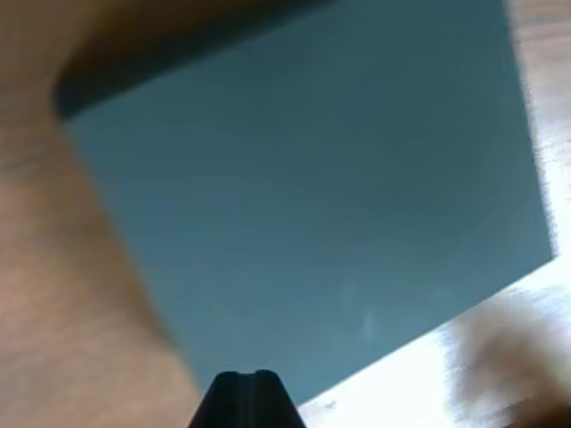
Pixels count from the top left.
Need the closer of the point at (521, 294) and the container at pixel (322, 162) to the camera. The container at pixel (322, 162)
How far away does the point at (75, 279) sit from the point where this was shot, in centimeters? 34.5 centimeters
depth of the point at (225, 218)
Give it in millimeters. 272 millimeters
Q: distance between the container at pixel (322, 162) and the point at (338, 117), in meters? 0.021 meters
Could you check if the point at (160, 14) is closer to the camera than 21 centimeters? No
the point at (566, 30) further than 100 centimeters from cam No
